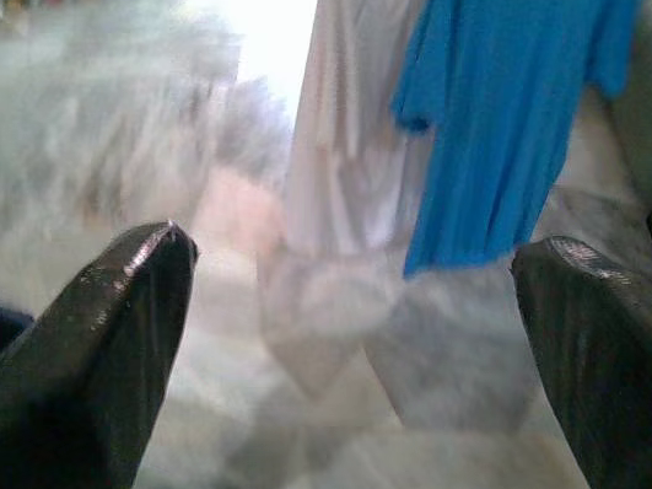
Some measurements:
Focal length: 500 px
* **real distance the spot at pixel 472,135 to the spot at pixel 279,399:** 536mm
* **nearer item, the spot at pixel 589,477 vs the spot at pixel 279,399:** The spot at pixel 589,477
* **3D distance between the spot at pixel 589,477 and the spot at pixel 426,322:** 929mm
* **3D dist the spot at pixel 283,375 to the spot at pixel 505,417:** 393mm
